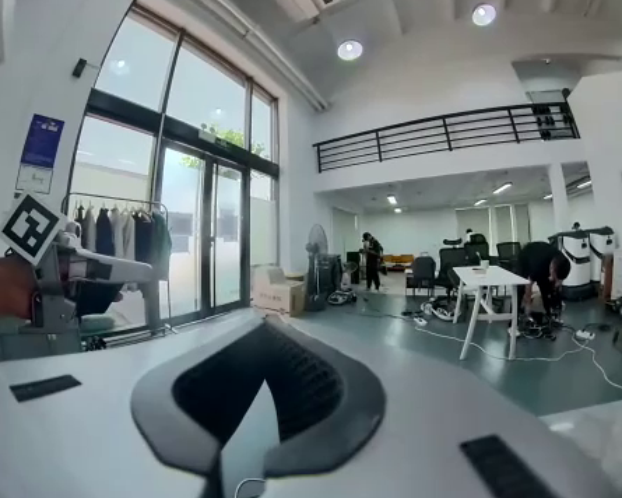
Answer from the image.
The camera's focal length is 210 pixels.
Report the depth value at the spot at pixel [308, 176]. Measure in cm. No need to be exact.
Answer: 473 centimetres from the camera.
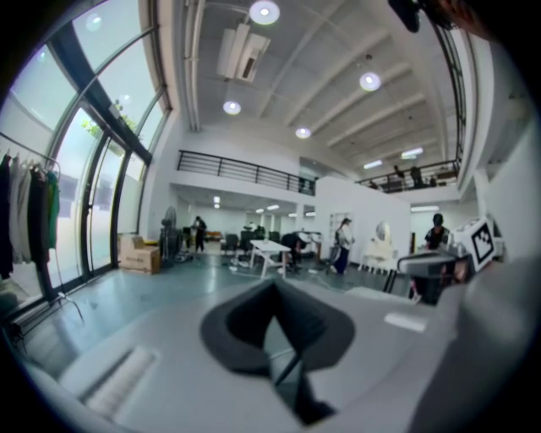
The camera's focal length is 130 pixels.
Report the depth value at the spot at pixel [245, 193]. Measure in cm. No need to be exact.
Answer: 461 centimetres from the camera.
